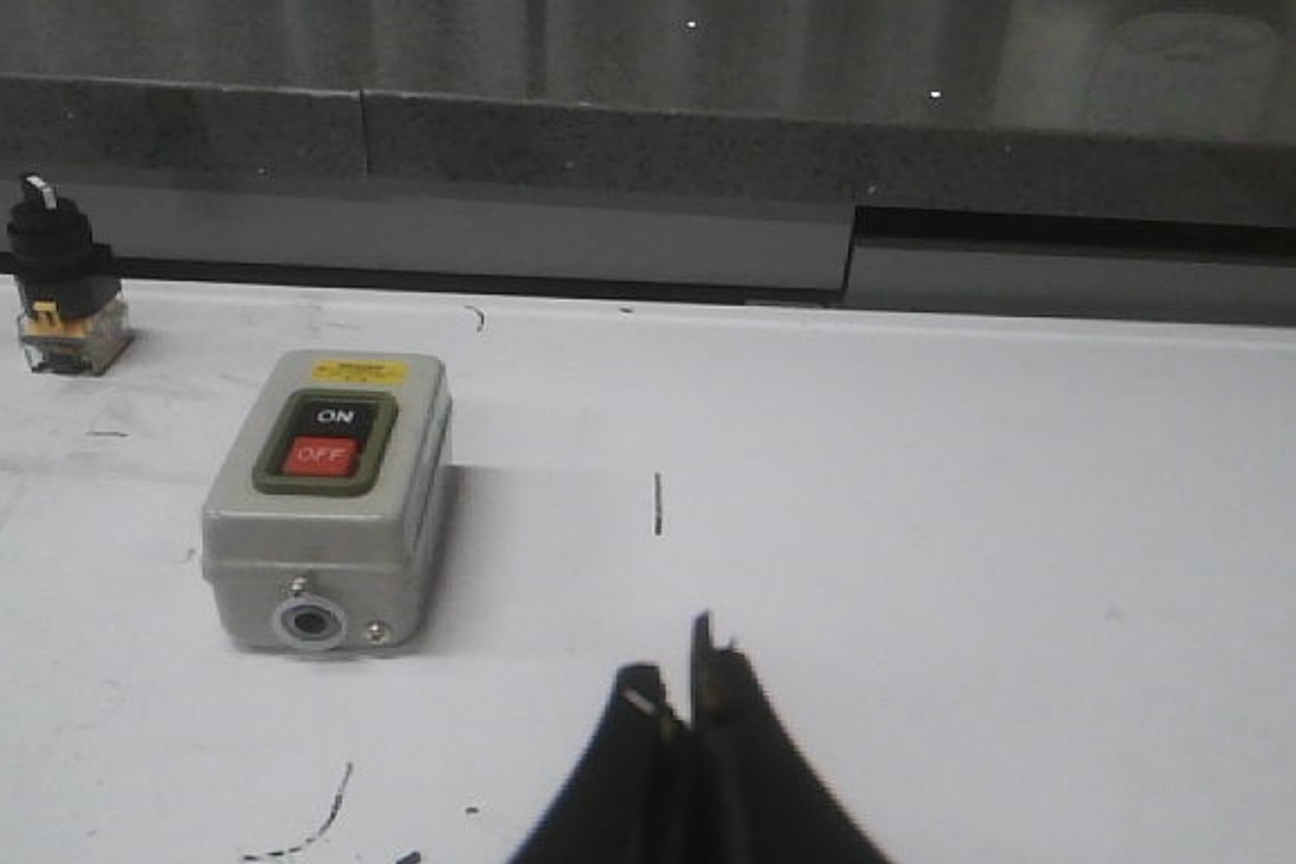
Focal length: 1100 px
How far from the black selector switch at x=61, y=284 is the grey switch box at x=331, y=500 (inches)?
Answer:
7.9
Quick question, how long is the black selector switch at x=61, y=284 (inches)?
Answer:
2.7
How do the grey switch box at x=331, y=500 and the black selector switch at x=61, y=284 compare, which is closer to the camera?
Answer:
grey switch box
